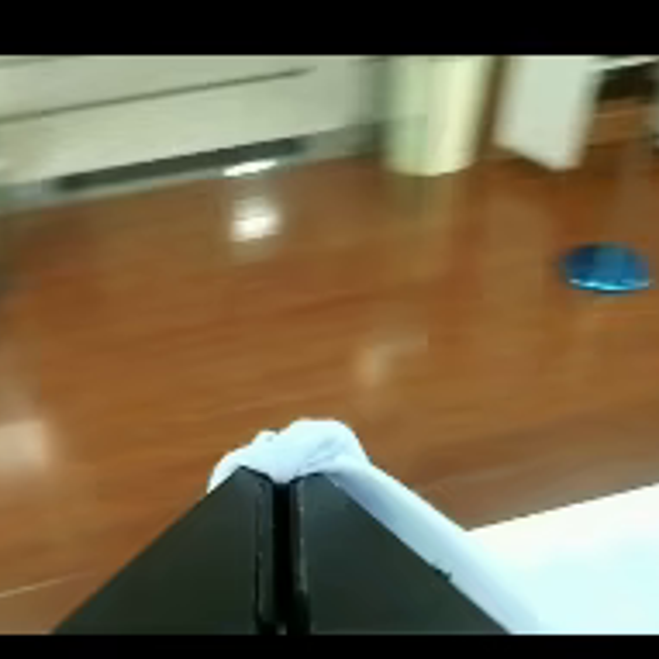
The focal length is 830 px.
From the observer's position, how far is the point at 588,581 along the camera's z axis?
771 millimetres

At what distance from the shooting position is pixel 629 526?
81.7cm

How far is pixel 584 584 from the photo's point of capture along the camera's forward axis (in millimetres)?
768

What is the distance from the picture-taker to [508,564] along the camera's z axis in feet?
2.557

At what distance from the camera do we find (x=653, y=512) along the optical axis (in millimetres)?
828

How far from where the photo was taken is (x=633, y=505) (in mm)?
836

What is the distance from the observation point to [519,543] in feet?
2.632

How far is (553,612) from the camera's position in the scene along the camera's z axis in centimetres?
74.2

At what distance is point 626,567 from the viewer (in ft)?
2.563
